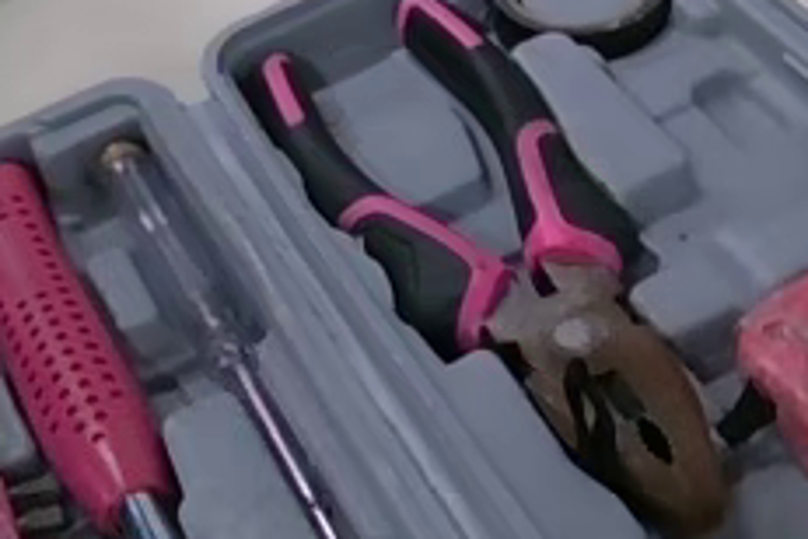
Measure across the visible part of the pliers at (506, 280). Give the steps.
True size ~ 4.7 cm
Edge pixels: (428, 339), (612, 201)
Apparent size = sqrt((612 - 428)**2 + (339 - 201)**2) = 230 px
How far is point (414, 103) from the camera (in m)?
0.32
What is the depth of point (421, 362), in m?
0.26
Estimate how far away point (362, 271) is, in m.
0.28
